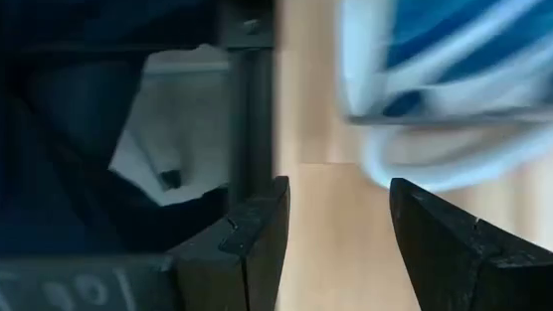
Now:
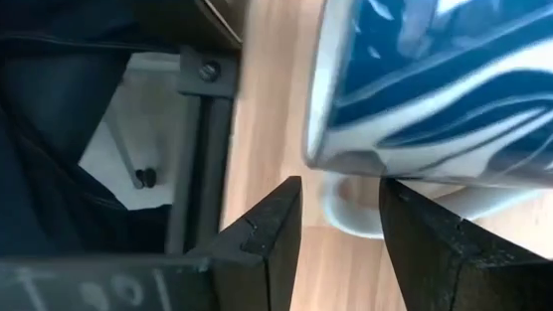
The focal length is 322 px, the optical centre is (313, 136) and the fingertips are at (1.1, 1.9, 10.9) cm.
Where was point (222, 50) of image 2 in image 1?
out of view
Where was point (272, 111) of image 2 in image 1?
[314, 59]
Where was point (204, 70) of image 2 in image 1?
[246, 23]
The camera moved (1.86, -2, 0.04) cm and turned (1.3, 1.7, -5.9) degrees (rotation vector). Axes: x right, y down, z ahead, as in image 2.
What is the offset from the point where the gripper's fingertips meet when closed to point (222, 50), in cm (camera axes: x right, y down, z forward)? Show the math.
Match in image 1: out of view, so can't triangulate
Estimated depth ~ 13.6 cm
Right of the camera = (x - centre x) * depth / focal length = (222 - 313) * 13.6 / 322 = -3.8 cm
Down from the camera = (y - centre y) * depth / focal length = (50 - 136) * 13.6 / 322 = -3.6 cm
From the fingertips = (right, down, depth) - fingertips = (-3.8, -3.6, 13.6) - (1.1, 1.9, 10.9) = (-4.9, -5.5, 2.7) cm
Would closing now pinch that exact spot? no
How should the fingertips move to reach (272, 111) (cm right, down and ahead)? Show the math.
Match in image 1: (314, 59)
Lens distortion: small
Without the rotation = (314, 59) rotated by (-1.3, -1.7, 5.9) degrees = (312, 67)
Disparity in y = 67 - 111 = -44 px
Pixels from centre = 67 - 136 = -69 px
Depth = (focal length * move down - pixels from centre * move ahead) / disparity = (322 * (-2) - (-69) * 0.04) / (-44) = (-644 - (-2.76)) / (-44) = -641.24 / (-44) = 14.6 cm
Right of the camera = (x - centre x) * depth / focal length = (272 - 313) * 14.6 / 322 = -1.9 cm
Down from the camera = (y - centre y) * depth / focal length = (111 - 136) * 14.6 / 322 = -1.1 cm
From the fingertips = (right, down, depth) - fingertips = (-1.9, -1.1, 14.6) - (1.1, 1.9, 10.9) = (-3.0, -3.0, 3.7) cm
Would closing now pinch that exact spot? no
